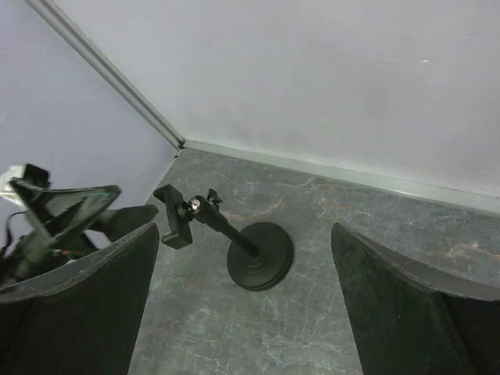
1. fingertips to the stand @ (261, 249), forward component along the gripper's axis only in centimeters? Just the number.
15.5
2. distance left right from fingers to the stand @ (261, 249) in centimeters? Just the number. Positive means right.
2.3
